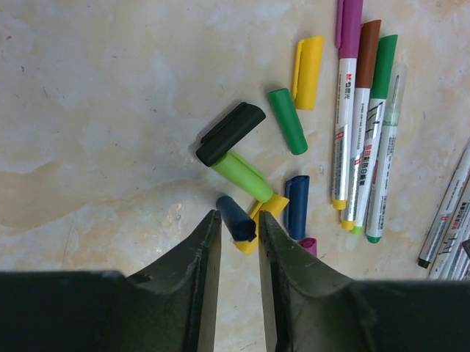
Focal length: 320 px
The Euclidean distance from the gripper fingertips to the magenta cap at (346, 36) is 12.9 cm.
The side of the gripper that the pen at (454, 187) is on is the right.
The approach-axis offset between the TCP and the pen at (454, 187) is 10.4 cm.
